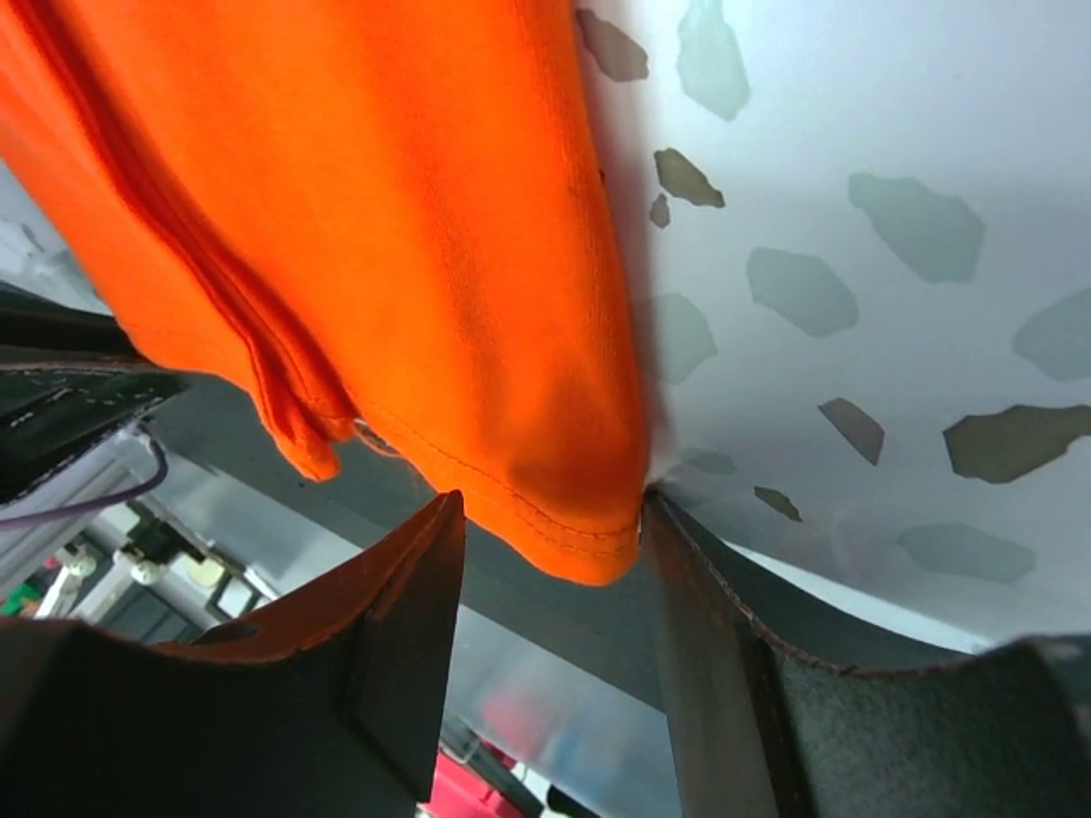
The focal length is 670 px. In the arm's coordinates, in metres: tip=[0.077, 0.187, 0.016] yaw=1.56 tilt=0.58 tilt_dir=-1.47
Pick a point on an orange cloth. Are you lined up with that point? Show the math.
Orange cloth: at (331, 205)
Spot straight below the gripper: (552, 500)
Offset right in the picture ≈ -0.049 m
Offset up in the picture ≈ 0.057 m
Picture right, in the arm's axes = (cos(yaw), sin(yaw)) = (cos(1.56), sin(1.56)) = (0.011, 1.000)
Picture up, in the arm's axes = (-sin(yaw), cos(yaw)) = (-1.000, 0.011)
Move = offset right · picture right + offset up · picture up = -0.049 · (0.011, 1.000) + 0.057 · (-1.000, 0.011) = (-0.058, -0.048) m
Target = tip + move = (0.077, 0.187) + (-0.058, -0.048) = (0.019, 0.139) m
Length of the move = √((-0.058)² + (-0.048)²) = 0.075 m
Lined up (within 0.02 m)? 0.075 ≥ 0.02, so no
